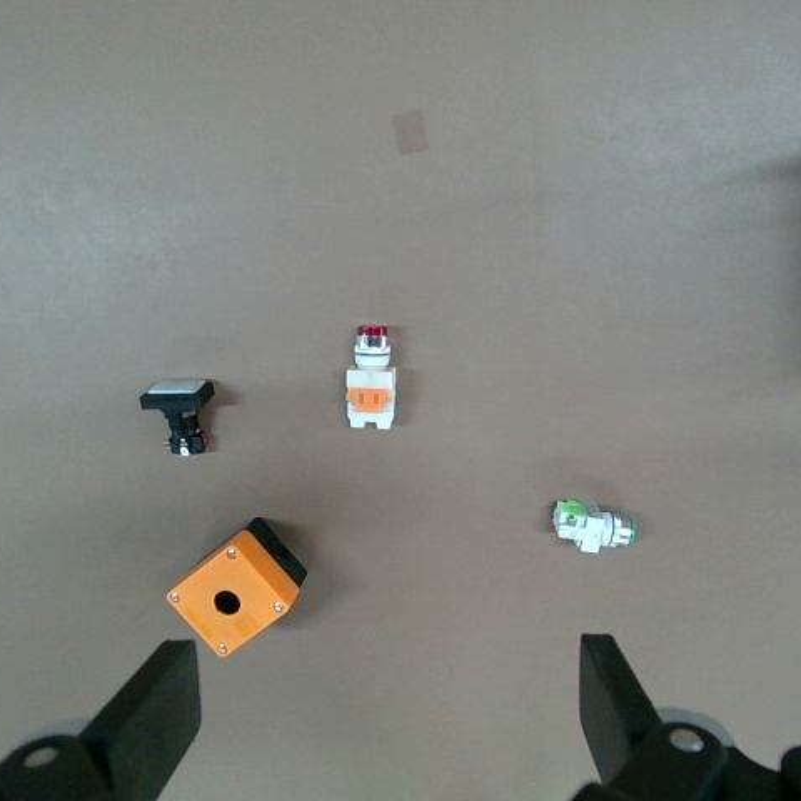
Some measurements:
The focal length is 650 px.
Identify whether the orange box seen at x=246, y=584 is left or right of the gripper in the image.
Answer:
Left
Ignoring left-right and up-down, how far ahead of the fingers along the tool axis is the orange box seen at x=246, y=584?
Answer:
Around 0.34 m
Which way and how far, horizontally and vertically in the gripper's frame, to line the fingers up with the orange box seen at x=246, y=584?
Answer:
Left 0.14 m, down 0.11 m
